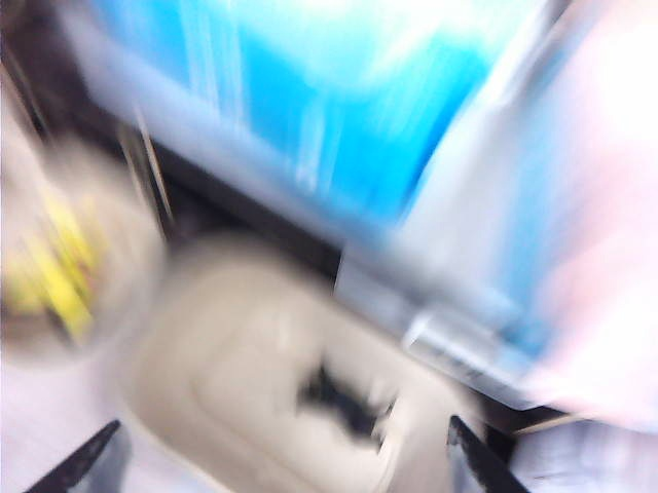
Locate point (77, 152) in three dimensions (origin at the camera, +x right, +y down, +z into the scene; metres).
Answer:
(-0.152, -0.055, 0.278)

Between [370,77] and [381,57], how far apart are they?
1.3 centimetres

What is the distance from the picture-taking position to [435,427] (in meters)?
0.275

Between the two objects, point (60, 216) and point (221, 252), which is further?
point (60, 216)

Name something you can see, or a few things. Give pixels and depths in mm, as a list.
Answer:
- black doll (344, 402): 285 mm
- blue wipes pack (339, 92): 188 mm

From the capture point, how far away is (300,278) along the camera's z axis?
11.00 inches

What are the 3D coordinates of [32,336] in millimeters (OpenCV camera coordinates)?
(-188, 57, 291)

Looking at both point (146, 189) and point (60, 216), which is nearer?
point (146, 189)

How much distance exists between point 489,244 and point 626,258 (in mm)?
63

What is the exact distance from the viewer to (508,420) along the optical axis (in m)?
0.263

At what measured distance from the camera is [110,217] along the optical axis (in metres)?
0.295

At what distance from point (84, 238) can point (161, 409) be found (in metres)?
0.119

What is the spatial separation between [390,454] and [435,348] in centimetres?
8.9

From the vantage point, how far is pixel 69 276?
0.941 ft

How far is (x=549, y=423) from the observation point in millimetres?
244

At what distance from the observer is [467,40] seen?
0.691 ft

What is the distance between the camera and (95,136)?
0.842 feet

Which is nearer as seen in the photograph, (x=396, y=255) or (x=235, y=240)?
(x=396, y=255)
